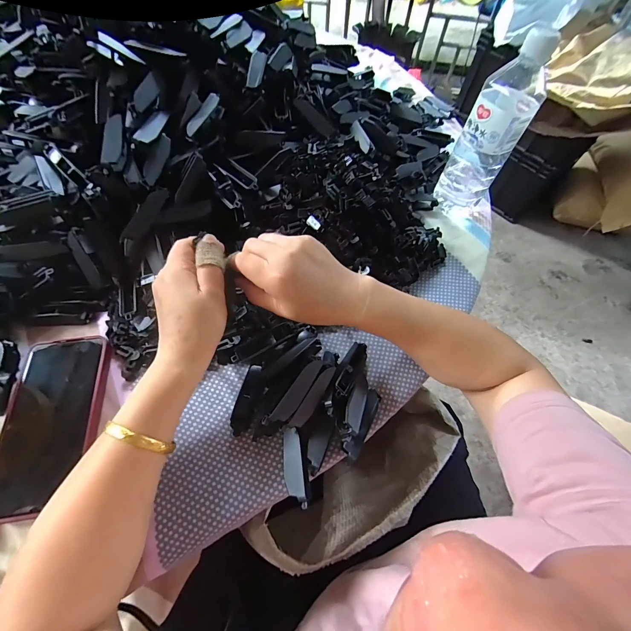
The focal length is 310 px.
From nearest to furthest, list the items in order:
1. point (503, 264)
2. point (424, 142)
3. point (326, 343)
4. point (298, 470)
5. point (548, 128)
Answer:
point (298, 470)
point (326, 343)
point (424, 142)
point (548, 128)
point (503, 264)

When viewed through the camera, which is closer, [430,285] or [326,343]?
[326,343]

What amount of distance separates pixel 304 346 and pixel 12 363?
300 mm

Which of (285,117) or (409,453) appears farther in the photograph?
(409,453)

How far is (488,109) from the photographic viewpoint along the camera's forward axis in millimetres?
366

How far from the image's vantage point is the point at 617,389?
50.12 inches

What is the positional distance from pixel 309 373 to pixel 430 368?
0.13 m

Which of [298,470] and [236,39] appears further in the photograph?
[236,39]

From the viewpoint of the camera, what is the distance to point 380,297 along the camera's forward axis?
0.28 m

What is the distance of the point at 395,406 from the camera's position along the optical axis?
32.9 cm

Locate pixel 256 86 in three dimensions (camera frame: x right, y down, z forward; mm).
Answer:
(-73, -285, 390)

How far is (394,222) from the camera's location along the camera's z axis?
1.285ft

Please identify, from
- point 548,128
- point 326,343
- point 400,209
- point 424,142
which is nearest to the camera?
point 326,343

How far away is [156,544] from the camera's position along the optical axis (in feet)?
0.85

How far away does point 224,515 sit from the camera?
0.894 feet

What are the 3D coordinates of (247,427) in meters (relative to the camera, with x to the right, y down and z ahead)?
(-0.067, 0.110, 0.308)

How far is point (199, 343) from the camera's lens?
0.819ft

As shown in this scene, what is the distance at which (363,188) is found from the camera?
15.21 inches

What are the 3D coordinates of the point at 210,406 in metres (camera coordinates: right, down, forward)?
(-0.106, 0.092, 0.318)

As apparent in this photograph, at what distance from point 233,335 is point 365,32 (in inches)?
103.51

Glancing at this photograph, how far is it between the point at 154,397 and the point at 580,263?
2.04 meters

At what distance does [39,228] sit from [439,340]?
445mm

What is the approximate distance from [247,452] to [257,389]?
5.9 centimetres
